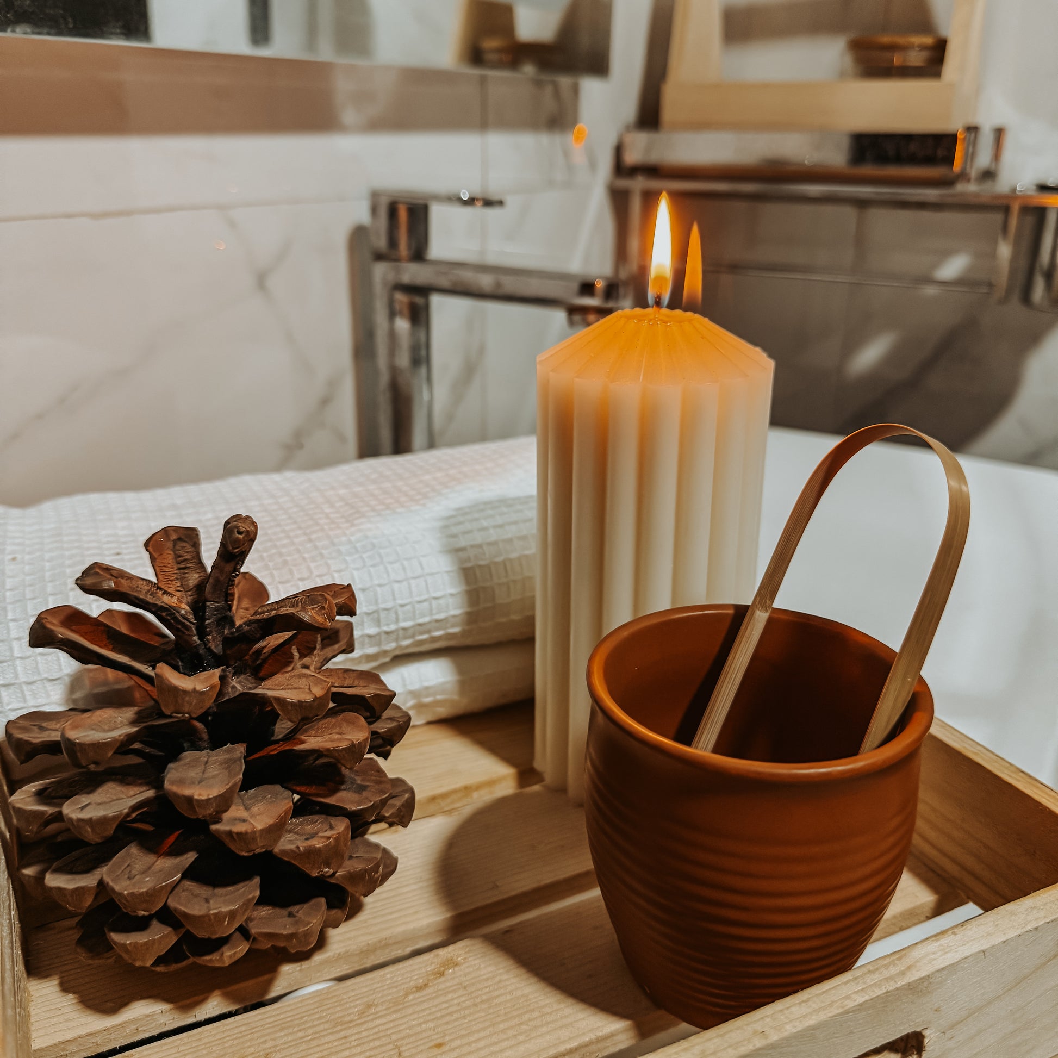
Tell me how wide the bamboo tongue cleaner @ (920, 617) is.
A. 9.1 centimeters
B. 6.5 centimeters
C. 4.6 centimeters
C
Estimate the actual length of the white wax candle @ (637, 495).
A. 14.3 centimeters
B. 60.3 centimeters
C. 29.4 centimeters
A
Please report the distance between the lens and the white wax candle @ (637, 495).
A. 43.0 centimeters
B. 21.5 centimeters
A
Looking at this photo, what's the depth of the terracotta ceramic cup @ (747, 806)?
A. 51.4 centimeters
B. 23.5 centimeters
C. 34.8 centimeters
C
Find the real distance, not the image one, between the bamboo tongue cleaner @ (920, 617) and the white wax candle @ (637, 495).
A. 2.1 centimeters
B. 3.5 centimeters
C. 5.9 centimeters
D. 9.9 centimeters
D
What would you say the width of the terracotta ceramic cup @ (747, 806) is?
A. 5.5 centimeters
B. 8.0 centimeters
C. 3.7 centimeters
B
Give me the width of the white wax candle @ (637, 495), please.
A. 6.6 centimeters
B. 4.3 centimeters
A
